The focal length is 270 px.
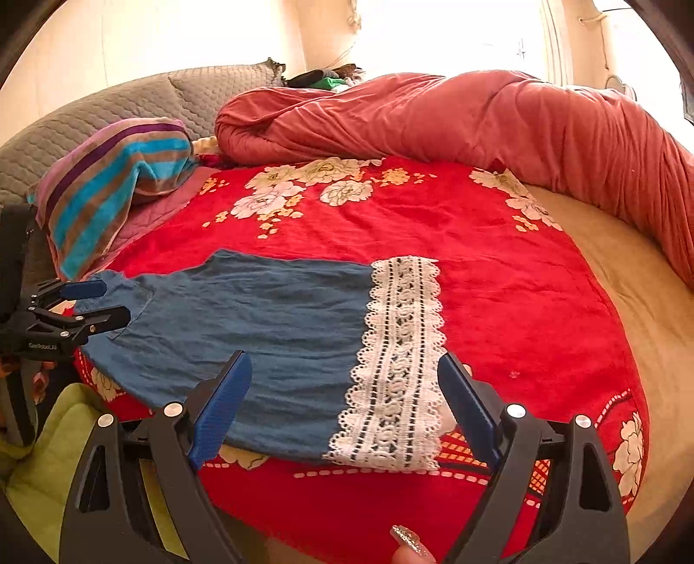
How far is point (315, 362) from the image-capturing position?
20.6 cm

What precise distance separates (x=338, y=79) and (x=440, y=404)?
2.29m

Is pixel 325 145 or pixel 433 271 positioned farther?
pixel 325 145

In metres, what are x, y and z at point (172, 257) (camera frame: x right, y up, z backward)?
(-0.315, 0.050, -0.412)

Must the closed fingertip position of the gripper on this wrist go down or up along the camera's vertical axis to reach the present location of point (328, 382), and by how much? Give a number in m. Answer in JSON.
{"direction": "down", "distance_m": 0.035}

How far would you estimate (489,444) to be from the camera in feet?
0.20

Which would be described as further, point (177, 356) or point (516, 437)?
point (177, 356)

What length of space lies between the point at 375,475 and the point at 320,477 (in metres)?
0.04

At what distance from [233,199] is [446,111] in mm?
563

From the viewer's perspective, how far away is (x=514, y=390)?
0.517 ft

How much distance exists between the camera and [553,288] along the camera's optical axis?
22.8 centimetres

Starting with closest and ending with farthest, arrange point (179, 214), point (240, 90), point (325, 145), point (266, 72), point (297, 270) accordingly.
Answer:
point (297, 270)
point (179, 214)
point (325, 145)
point (240, 90)
point (266, 72)

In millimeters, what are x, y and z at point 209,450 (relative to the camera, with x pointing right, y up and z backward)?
(-44, -53, -65)

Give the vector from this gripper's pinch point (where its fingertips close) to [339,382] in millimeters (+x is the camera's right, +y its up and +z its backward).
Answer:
(-5, -35, -57)

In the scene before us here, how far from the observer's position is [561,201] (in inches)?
16.61

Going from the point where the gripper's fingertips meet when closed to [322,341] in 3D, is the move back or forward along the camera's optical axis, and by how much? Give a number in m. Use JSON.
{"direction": "forward", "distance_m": 0.095}

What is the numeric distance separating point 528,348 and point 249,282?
29.6cm

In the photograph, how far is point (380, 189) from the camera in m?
0.49

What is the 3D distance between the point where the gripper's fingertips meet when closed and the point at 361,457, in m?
0.06

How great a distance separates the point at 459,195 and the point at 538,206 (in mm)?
161

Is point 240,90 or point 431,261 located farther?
point 240,90

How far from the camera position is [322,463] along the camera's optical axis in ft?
0.49

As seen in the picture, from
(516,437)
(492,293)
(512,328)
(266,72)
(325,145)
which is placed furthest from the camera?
(266,72)

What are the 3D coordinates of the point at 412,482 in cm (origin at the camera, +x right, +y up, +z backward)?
(4.3, -12.5, -13.0)

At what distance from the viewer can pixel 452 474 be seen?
12.7 centimetres

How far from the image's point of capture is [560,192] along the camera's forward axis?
458 millimetres

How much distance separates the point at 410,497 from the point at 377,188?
1.619 feet
